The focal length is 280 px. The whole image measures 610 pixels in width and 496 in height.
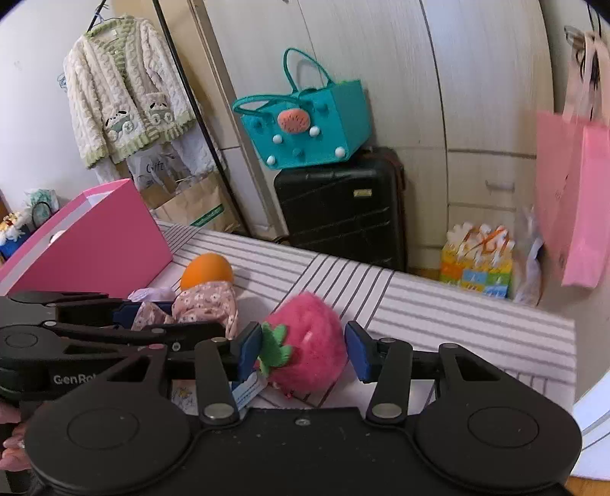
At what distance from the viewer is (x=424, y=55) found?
0.553 metres

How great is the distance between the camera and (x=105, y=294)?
17.6cm

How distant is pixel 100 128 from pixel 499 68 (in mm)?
1338

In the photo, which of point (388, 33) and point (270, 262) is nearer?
point (270, 262)

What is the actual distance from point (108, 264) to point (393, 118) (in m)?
0.803

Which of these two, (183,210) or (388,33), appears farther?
(183,210)

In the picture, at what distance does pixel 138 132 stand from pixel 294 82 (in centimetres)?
63.8

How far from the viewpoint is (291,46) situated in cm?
69.0

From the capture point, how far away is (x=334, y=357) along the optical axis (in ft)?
0.421

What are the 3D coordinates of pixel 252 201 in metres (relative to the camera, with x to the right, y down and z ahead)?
(-0.253, -0.330, 1.405)

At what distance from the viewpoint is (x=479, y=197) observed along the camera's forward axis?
2.477 ft

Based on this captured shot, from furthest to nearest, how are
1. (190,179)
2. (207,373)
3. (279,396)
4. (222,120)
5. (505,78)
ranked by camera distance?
(190,179), (222,120), (505,78), (279,396), (207,373)

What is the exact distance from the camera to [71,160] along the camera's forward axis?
1134 millimetres

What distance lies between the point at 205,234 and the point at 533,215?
31.67 inches

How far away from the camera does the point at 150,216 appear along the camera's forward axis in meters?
0.280

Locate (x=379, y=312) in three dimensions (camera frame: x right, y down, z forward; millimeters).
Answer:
(52, 32, 187)

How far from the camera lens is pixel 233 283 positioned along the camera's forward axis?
0.251 m

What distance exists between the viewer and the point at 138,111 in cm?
88.3

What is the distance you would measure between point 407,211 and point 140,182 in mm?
1432

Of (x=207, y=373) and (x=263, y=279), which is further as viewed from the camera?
(x=263, y=279)

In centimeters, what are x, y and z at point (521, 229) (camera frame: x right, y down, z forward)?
(66.5, -11.2, 66.9)

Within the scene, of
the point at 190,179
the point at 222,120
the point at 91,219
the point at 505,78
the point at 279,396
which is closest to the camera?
the point at 279,396

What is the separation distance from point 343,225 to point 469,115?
0.499 meters
